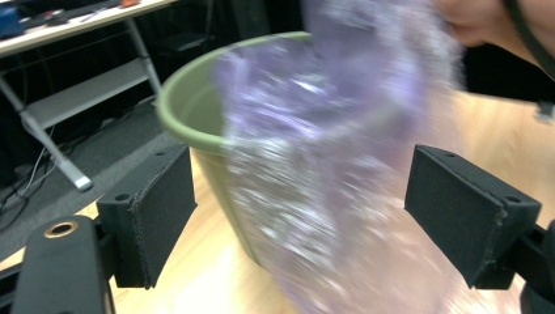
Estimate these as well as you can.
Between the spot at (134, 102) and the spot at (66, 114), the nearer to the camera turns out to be the spot at (66, 114).
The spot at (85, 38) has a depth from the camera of 1.68 meters.
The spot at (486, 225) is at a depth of 0.07 meters.
